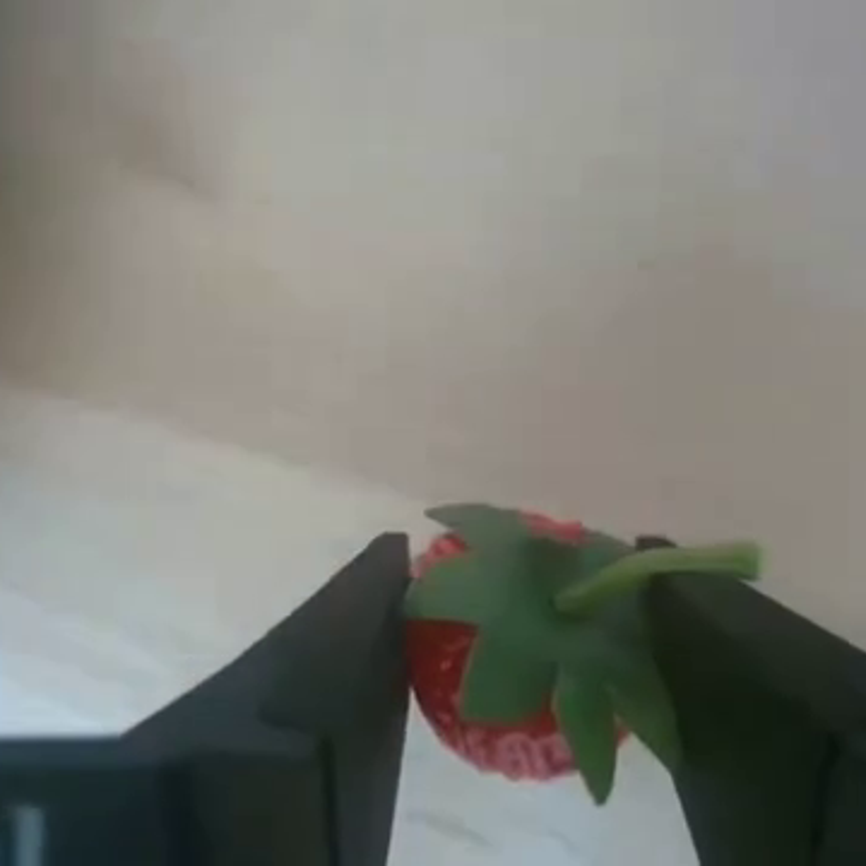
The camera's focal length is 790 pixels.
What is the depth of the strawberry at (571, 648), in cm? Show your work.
Physical span ≈ 3.1 cm
Opposite edges: (553, 776), (589, 530)
Span in pixels = √((589 − 553)² + (776 − 530)²) = 249 px
Distance = focal length × physical span ÷ span in pixels = 790 × 3.1 ÷ 249 = 9.8 cm
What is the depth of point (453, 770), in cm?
16.7
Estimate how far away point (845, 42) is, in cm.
12.0
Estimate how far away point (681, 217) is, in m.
0.13
